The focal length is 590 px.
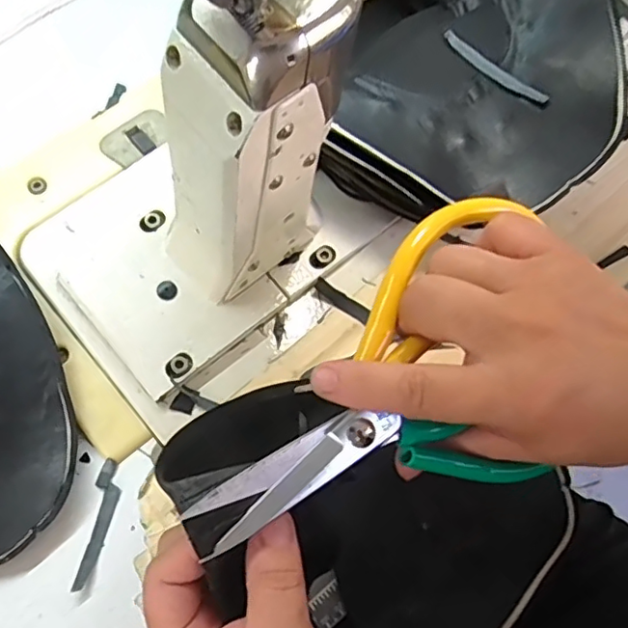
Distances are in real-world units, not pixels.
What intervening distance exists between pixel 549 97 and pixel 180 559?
0.995 feet

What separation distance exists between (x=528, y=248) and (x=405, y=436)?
0.087 metres

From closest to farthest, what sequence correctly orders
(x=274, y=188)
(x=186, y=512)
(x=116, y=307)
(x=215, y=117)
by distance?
(x=186, y=512) → (x=215, y=117) → (x=274, y=188) → (x=116, y=307)

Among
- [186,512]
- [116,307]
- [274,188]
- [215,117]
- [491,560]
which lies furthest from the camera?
[116,307]

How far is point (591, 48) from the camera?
0.348 m

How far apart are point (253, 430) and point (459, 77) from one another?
233mm

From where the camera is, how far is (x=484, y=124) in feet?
1.154

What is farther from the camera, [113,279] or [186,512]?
[113,279]

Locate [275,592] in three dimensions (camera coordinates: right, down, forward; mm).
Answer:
(-14, 104, 210)

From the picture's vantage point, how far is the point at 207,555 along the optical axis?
211 mm

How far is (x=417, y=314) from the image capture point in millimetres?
234

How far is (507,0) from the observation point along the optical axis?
1.231ft

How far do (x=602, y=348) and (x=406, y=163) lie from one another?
154 millimetres

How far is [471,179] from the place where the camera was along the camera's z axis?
1.128 feet

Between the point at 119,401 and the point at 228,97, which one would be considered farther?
the point at 119,401

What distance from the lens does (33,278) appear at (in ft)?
1.159

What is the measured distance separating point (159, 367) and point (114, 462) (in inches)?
2.40

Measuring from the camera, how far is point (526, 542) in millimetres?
315

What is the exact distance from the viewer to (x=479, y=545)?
1.041 ft

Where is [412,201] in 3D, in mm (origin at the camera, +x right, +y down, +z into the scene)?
(53, -61, 347)

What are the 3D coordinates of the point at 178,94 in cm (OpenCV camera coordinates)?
(-5.6, -8.8, 24.8)

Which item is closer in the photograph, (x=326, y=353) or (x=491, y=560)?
(x=491, y=560)

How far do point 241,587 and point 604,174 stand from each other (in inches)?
14.13
